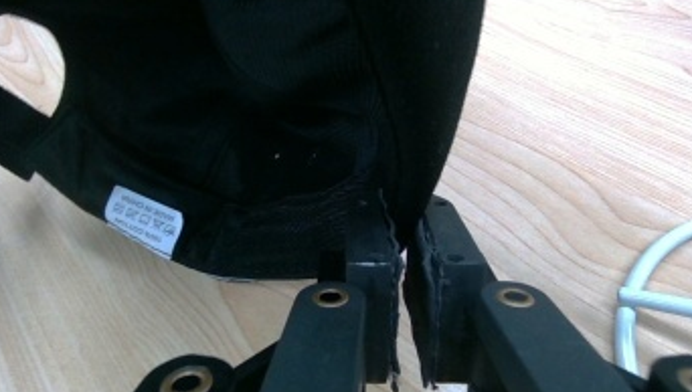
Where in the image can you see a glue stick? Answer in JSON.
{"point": null}
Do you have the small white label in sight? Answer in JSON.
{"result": true}
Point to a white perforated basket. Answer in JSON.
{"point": null}
